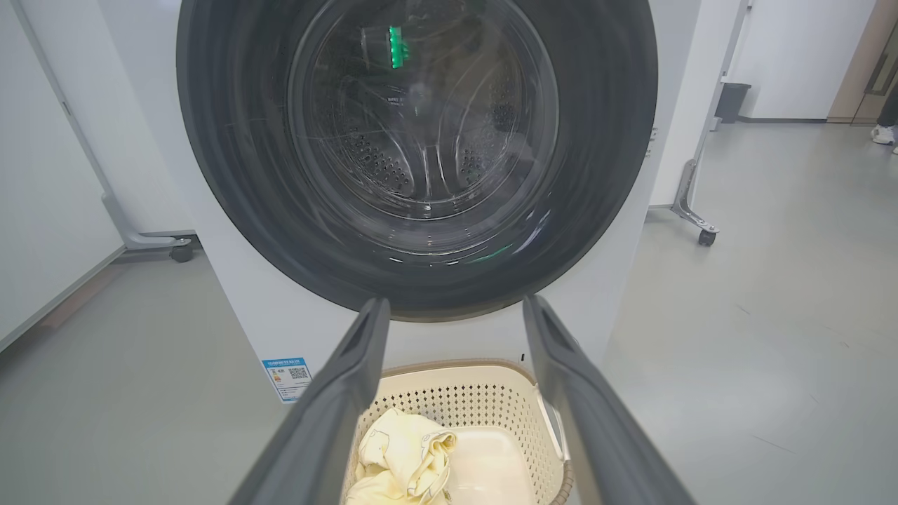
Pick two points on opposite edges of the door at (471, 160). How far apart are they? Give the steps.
Real size ≈ 48.4 cm
Edge pixels: (197, 160), (642, 160)
Size in pixels = 642 − 197 = 445 px
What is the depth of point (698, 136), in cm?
107.5
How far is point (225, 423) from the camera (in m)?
0.617
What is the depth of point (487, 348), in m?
0.585
